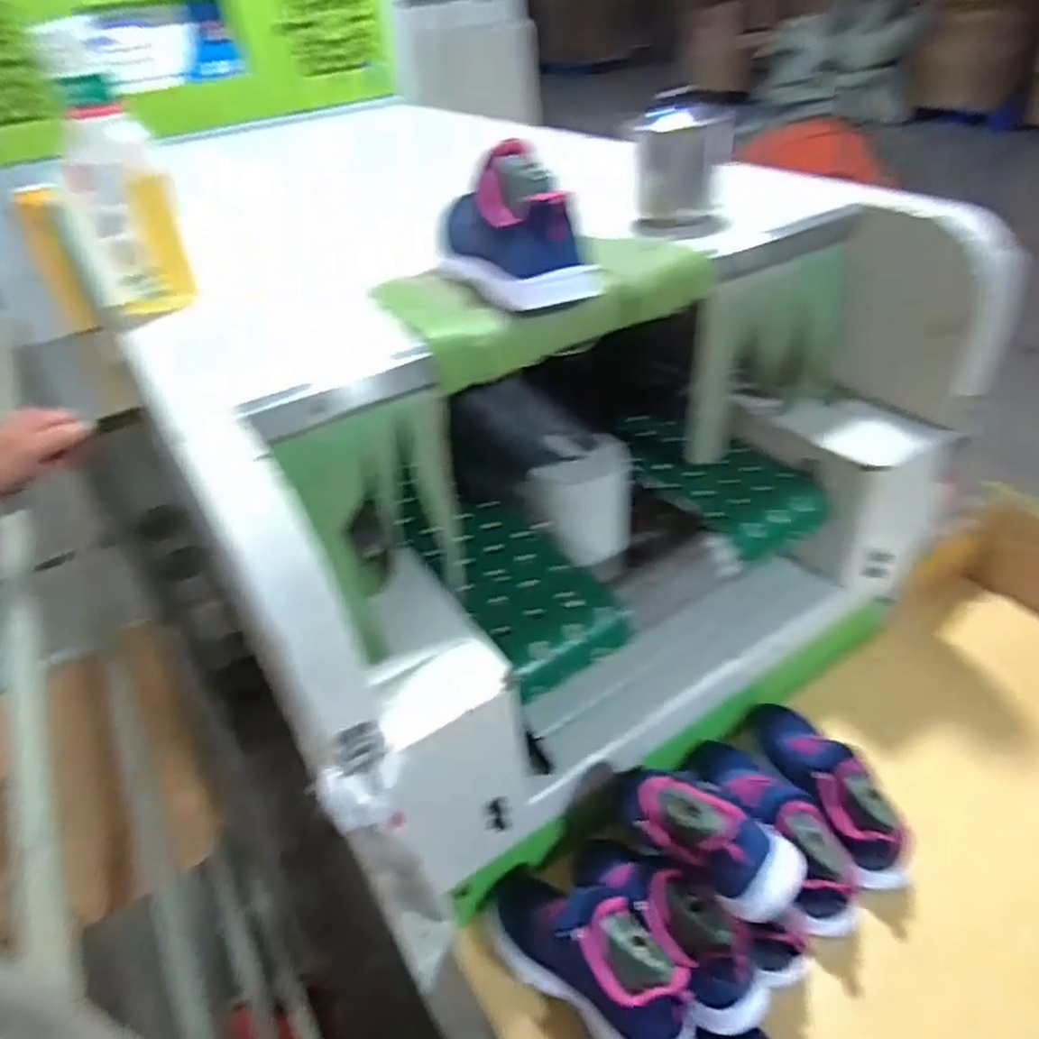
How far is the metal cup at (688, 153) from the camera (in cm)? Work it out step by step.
Endpoints: (682, 87), (682, 237)
Physical size: about 14.6 cm
Size in the image = 237 - 87 = 150 px
Focal length: about 700 px
Depth = focal length * physical size / size in the image = 700 * 14.6 / 150 = 68.1 cm
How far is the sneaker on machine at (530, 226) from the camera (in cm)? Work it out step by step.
Endpoints: (518, 138), (518, 313)
Physical size: about 13.9 cm
Size in the image = 313 - 138 = 175 px
Depth = focal length * physical size / size in the image = 700 * 13.9 / 175 = 55.6 cm
